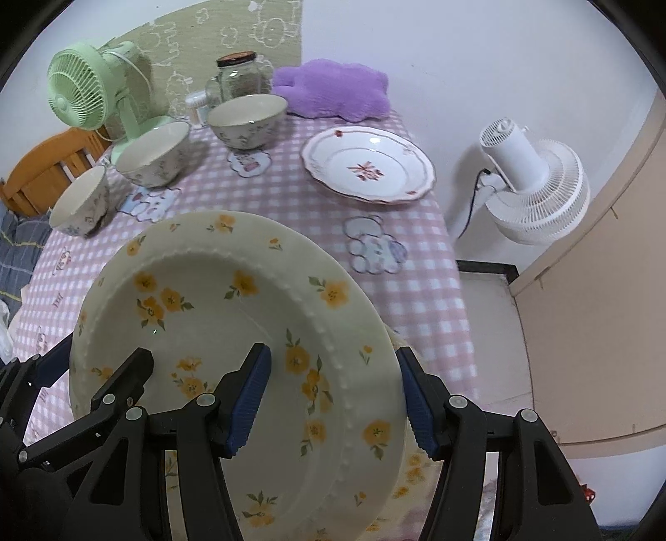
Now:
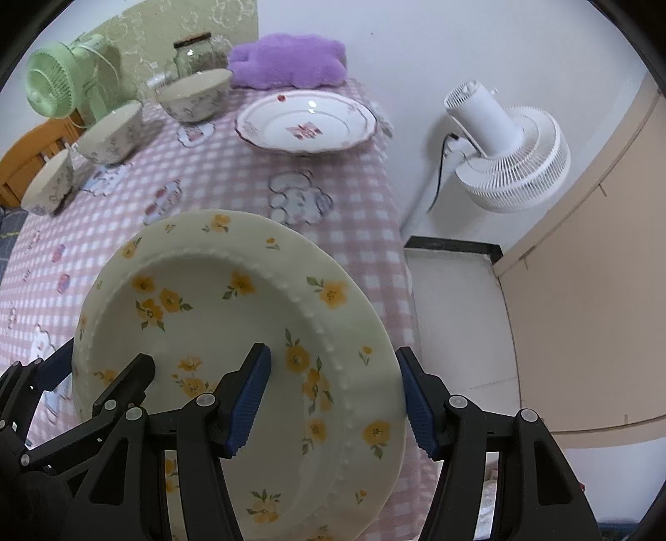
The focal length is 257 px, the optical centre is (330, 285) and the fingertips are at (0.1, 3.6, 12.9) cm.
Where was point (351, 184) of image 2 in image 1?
[418, 232]
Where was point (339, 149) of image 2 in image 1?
[410, 199]
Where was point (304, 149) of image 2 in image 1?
[378, 197]
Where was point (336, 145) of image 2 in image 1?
[406, 194]
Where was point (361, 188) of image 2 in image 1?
[426, 235]
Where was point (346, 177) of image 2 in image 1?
[413, 224]
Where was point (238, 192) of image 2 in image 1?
[315, 236]
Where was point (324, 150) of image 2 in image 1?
[397, 200]
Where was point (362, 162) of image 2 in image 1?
[424, 208]
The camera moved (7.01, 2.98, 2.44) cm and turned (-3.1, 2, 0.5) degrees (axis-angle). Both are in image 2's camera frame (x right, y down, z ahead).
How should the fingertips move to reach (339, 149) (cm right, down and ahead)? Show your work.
Same point in image 1: (410, 199)
Lens distortion: too large to triangulate
Depth ~ 24.2 cm
Right of the camera ~ 0.9 cm
Down from the camera ~ -14.2 cm
Offset = (right, down, depth) - fingertips = (0.9, -14.2, 24.2) - (0.1, 3.6, 12.9) = (0.8, -17.8, 11.3) cm
Between the fingers? no
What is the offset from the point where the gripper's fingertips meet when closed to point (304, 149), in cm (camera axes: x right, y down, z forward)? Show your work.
Same point in image 1: (378, 197)
Lens distortion: too large to triangulate
Depth ~ 24.0 cm
Right of the camera ~ -2.7 cm
Down from the camera ~ -14.2 cm
Offset = (right, down, depth) - fingertips = (-2.7, -14.2, 24.0) - (0.1, 3.6, 12.9) = (-2.8, -17.8, 11.1) cm
Between the fingers? no
